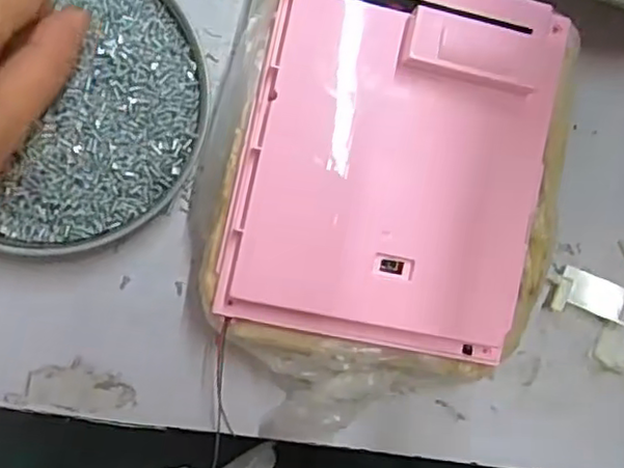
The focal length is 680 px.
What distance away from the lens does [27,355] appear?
1.066ft

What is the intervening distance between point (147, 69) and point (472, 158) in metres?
0.147

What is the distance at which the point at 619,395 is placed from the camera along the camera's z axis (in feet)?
1.190

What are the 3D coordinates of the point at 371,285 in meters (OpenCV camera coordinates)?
(0.025, 0.021, 0.285)

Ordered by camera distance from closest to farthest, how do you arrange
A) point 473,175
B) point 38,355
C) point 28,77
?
point 28,77
point 473,175
point 38,355

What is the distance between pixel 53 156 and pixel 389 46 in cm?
15.0

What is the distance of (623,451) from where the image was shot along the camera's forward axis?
36.4 centimetres

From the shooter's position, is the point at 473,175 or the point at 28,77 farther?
the point at 473,175

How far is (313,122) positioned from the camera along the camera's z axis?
0.278 m

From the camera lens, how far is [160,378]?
33.4 cm

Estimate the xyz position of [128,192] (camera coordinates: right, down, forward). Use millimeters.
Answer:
(-81, -19, 305)

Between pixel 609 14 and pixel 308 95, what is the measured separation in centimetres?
18.8

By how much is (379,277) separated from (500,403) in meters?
0.121

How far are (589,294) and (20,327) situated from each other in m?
0.282

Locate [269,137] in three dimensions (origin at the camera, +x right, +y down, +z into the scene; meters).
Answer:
(-0.017, -0.040, 0.279)

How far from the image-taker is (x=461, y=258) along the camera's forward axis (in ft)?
0.952

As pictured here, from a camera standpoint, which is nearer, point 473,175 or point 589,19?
point 473,175

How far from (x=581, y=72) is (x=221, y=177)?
20.8cm

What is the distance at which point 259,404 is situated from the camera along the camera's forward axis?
335 mm

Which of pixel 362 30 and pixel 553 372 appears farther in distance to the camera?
pixel 553 372

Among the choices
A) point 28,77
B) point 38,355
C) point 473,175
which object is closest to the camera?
point 28,77

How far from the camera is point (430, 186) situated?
28.5cm

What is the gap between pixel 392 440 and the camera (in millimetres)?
350
